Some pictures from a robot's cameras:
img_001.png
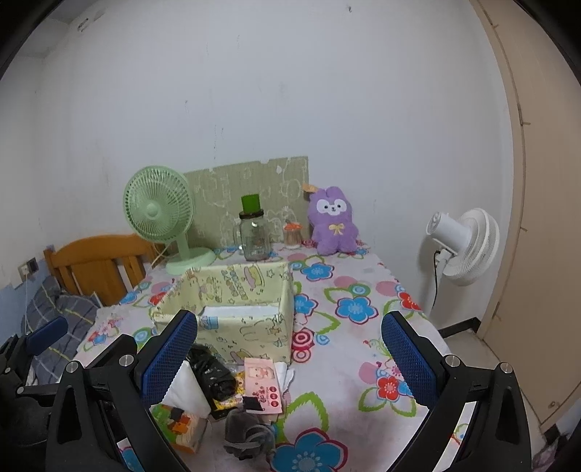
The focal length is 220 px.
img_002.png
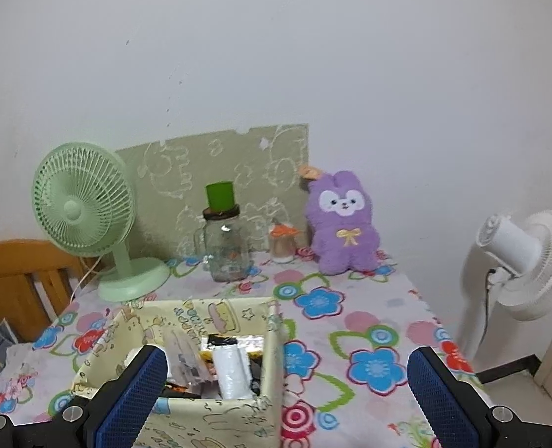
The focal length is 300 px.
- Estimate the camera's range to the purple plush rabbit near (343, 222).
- 574 mm
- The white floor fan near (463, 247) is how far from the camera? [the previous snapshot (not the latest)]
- 588 mm
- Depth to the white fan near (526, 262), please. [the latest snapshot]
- 529 mm
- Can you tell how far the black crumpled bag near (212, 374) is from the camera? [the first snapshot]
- 225 mm
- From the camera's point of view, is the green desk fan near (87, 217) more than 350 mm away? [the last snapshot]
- yes
